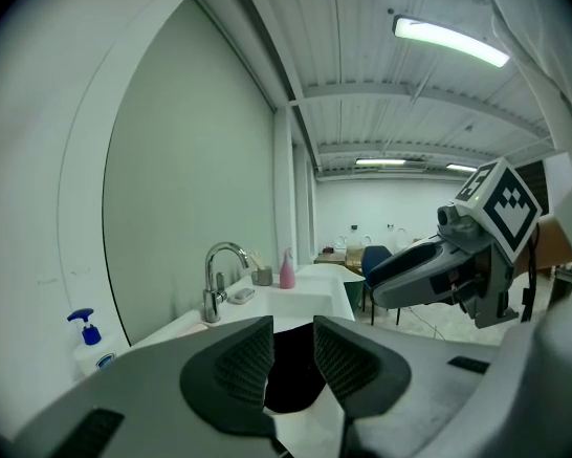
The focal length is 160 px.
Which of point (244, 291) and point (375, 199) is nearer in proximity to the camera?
point (244, 291)

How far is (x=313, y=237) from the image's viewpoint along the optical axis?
331.7 cm

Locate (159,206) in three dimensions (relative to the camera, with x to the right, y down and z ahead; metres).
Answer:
(-0.447, -0.084, 0.486)

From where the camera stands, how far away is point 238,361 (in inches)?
2.85

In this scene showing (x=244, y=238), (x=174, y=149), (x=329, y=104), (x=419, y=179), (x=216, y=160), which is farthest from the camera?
(x=419, y=179)

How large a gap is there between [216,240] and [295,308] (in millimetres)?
520

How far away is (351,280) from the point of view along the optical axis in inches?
51.05

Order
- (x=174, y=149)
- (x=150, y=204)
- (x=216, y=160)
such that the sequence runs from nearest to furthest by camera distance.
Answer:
(x=150, y=204) < (x=174, y=149) < (x=216, y=160)

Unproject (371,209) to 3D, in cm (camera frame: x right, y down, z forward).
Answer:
(256.4, -63.1, 442.1)

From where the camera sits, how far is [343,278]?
4.622 feet

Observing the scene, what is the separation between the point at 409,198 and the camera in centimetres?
415.8

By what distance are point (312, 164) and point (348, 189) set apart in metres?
1.417

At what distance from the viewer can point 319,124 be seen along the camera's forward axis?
8.755 ft

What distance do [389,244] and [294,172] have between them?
3.648m

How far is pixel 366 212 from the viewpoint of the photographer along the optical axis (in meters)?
4.452

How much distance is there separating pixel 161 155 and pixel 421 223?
5.887 meters

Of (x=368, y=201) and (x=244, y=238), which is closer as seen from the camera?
(x=244, y=238)

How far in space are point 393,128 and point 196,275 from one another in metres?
3.818

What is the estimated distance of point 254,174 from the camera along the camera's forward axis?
129.2 centimetres

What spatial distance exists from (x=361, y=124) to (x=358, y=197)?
2338 millimetres

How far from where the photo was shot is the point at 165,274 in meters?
0.480

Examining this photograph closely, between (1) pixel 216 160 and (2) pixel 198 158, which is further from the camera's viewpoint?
(1) pixel 216 160

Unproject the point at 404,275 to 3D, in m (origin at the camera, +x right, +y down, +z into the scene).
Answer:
(0.113, 0.043, 0.124)
